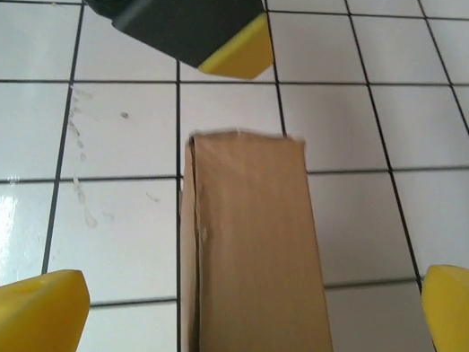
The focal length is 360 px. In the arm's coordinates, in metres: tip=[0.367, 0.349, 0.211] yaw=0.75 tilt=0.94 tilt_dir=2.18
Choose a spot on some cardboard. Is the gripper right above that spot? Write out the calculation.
Cardboard: pixel (253, 302)
Where the gripper would land: (237, 297)
Error right in the image ~ 0.006 m
Error up in the image ~ -0.003 m
Image right, in the arm's axes = (cos(yaw), sin(yaw)) = (cos(0.75), sin(0.75)) = (0.732, 0.682)
Image up, in the arm's axes = (-sin(yaw), cos(yaw)) = (-0.682, 0.732)
Move = error right * image right + error up * image up = 0.006 * (0.732, 0.682) + (-0.003) * (-0.682, 0.732) = (0.006, 0.002) m
Target = tip + move = (0.367, 0.349) + (0.006, 0.002) = (0.373, 0.351) m
Length of the move = sqrt(0.006**2 + 0.002**2) = 0.006 m
Lined up (within 0.02 m)? 0.006 < 0.02, so yes
